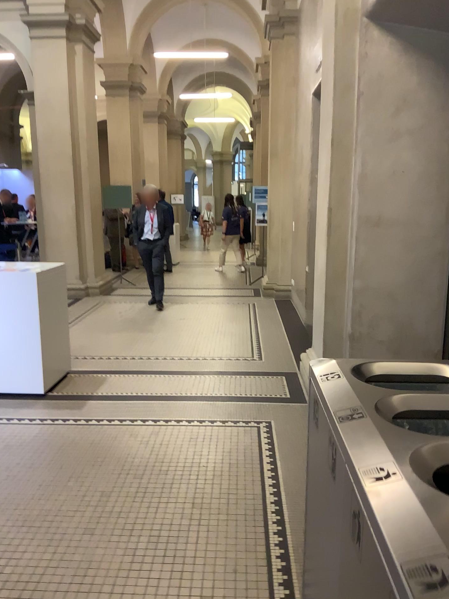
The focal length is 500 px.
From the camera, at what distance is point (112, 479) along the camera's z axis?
2.77 m

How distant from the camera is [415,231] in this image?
3472 mm

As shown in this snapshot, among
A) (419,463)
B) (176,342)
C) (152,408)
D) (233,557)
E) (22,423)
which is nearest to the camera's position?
(419,463)

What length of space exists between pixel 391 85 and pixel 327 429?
2846 mm

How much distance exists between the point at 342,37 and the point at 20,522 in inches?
141

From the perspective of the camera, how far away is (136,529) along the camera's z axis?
237cm

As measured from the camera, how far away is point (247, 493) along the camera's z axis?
2.67 meters

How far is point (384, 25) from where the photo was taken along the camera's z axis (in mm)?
3224

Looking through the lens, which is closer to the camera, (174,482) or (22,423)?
(174,482)

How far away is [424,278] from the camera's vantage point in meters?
3.51

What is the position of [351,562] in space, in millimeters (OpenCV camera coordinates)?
(255, 528, 1016)

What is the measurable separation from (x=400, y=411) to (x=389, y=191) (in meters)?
2.52

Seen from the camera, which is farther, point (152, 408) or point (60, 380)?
point (60, 380)

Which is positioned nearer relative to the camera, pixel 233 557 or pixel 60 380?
pixel 233 557

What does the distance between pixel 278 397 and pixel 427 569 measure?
3.32 metres

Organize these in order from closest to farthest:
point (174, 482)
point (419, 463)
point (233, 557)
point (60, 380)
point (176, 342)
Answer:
point (419, 463)
point (233, 557)
point (174, 482)
point (60, 380)
point (176, 342)

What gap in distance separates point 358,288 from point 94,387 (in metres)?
2.29

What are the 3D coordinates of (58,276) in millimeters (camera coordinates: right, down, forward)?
(-1389, -192, 4193)

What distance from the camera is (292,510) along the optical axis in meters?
2.32

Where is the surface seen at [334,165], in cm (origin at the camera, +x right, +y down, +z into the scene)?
(80, -97, 364)

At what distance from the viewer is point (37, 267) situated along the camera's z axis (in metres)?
3.97

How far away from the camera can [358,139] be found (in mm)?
3513

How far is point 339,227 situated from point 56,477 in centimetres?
252
